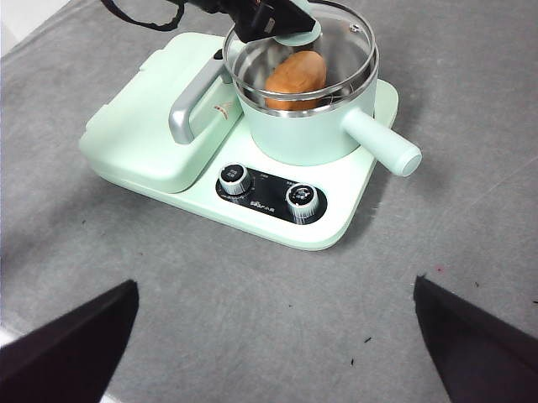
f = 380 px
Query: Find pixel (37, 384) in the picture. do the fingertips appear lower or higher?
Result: In the picture, the fingertips appear higher than pixel (37, 384).
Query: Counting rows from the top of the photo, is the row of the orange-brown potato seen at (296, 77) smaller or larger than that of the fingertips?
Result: The row number is smaller for the orange-brown potato seen at (296, 77).
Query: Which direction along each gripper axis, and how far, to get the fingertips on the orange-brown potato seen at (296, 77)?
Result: About 2.1 cm right, 4.8 cm up and 31.6 cm forward.
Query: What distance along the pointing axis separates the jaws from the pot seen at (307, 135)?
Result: 28.6 cm along the approach axis.
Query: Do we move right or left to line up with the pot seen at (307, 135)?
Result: Easy: right.
